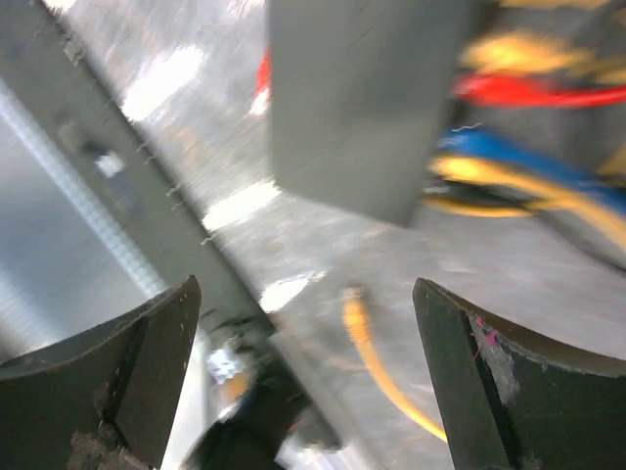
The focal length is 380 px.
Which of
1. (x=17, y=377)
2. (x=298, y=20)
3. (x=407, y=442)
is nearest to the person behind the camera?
(x=17, y=377)

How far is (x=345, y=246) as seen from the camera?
11.67 inches

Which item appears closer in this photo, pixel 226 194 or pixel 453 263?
pixel 453 263

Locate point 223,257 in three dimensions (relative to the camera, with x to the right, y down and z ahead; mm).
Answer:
(-82, 20, 360)

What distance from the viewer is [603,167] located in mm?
200

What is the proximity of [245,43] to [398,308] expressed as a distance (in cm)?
22.3

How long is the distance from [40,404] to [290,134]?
19.3cm

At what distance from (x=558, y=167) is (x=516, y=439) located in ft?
0.55

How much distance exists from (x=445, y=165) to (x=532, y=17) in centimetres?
7.6

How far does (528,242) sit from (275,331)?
24.8 cm

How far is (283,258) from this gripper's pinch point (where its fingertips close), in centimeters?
18.3

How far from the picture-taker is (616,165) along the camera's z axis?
19.7cm

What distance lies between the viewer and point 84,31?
0.947 feet

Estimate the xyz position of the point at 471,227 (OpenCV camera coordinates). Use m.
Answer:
(0.104, -0.005, 0.247)

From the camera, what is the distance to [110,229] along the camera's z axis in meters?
0.41

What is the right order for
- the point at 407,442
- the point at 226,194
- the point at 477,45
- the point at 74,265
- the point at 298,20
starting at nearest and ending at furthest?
the point at 477,45 → the point at 298,20 → the point at 226,194 → the point at 407,442 → the point at 74,265

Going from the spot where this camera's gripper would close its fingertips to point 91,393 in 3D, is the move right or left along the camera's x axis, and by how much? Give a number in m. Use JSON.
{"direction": "left", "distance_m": 0.042}

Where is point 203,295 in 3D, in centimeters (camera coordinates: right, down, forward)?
(-11.3, 6.2, 40.4)

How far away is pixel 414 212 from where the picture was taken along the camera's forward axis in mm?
222

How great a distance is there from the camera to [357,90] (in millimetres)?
197

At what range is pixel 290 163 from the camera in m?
0.24

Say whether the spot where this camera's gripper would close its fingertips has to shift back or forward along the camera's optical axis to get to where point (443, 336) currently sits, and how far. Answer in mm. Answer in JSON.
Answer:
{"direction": "back", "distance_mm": 31}

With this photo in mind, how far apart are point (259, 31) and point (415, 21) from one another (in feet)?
0.35

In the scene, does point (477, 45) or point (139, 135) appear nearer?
point (477, 45)

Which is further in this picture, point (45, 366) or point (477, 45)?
point (477, 45)

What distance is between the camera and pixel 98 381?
0.08 metres

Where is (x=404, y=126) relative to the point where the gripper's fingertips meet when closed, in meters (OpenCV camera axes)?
(0.050, -0.077, 0.048)
